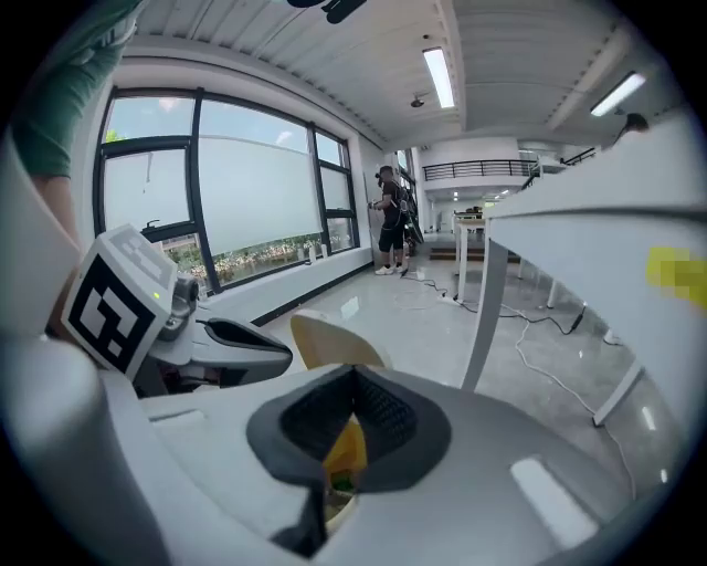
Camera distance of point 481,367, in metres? 0.411 m
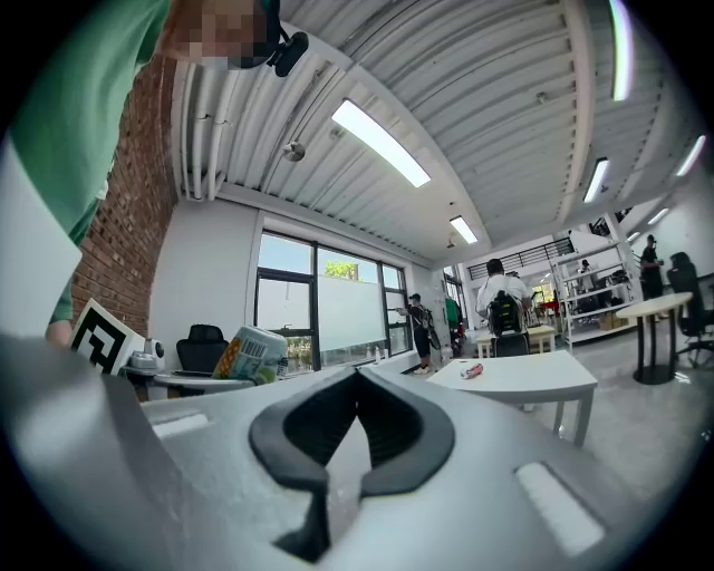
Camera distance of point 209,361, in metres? 1.152 m
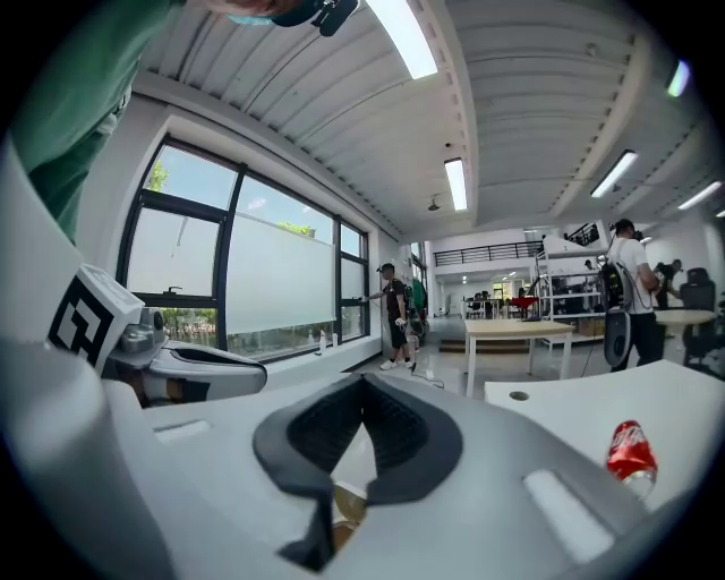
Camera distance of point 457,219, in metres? 3.463 m
